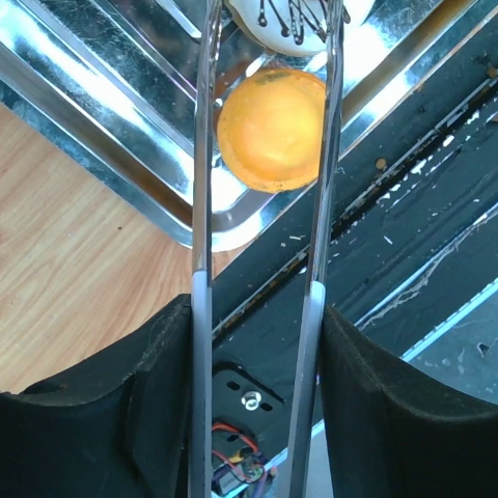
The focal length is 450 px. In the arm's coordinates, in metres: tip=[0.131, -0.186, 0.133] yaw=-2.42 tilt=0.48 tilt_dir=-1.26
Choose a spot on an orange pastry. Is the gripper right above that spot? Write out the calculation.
Orange pastry: pixel (271, 128)
Where the gripper would land: (217, 195)
Gap right in the image ≈ 0.024 m
Gap up in the image ≈ 0.043 m
Image right, in the arm's axes = (cos(yaw), sin(yaw)) = (cos(-2.42), sin(-2.42)) = (-0.751, -0.661)
Image up, in the arm's axes = (-sin(yaw), cos(yaw)) = (0.661, -0.751)
Move = gap right · image right + gap up · image up = 0.024 · (-0.751, -0.661) + 0.043 · (0.661, -0.751) = (0.010, -0.048) m
Target = tip + move = (0.131, -0.186) + (0.010, -0.048) = (0.141, -0.234) m
Distance to move = √(0.010² + (-0.048)²) = 0.049 m
Lined up (within 0.02 m)? 0.049 ≥ 0.02, so no
